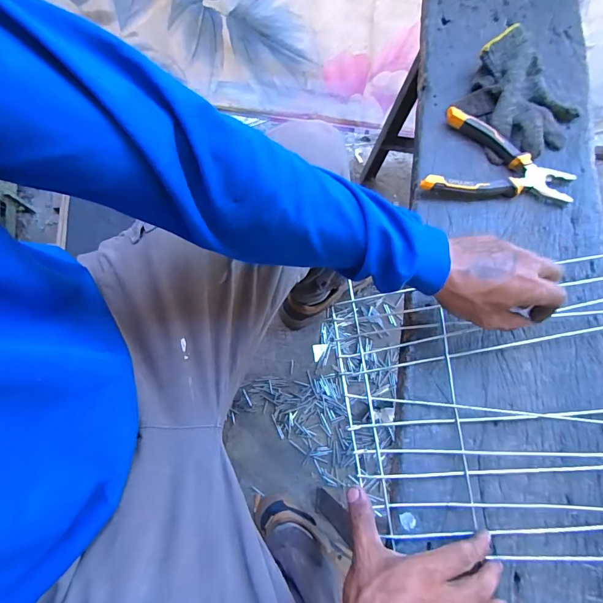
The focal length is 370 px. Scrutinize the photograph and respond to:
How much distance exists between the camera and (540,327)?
447 mm

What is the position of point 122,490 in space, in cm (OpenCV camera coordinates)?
(-16.1, 17.0, 33.5)

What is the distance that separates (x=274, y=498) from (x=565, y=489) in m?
0.505

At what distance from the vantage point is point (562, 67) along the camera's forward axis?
22.77 inches

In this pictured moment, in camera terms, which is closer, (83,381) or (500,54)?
(83,381)

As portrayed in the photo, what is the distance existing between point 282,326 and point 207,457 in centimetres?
49.4

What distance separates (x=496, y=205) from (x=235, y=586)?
1.703 feet

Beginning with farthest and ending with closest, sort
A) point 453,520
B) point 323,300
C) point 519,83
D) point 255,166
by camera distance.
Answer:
point 323,300 → point 519,83 → point 453,520 → point 255,166

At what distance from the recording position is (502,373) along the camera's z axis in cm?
43.3

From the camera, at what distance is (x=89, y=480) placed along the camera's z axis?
0.961 ft

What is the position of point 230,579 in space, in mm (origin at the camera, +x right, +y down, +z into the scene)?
(-63, 244, 327)

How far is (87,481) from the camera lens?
29.1 centimetres

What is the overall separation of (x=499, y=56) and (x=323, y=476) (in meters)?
0.779

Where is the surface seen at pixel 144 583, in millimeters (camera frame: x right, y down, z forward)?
(-136, 243, 321)

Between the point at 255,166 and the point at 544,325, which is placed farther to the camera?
the point at 544,325

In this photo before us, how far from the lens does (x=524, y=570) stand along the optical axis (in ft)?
1.233

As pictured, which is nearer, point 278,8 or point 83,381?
point 83,381

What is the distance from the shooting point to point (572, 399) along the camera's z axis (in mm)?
424

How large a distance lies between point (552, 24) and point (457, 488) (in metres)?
0.709

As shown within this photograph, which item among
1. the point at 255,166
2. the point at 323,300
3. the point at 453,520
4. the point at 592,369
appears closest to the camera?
the point at 255,166

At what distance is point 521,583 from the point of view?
374 millimetres

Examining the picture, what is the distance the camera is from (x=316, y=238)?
301mm

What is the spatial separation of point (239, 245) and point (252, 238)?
0.046 feet
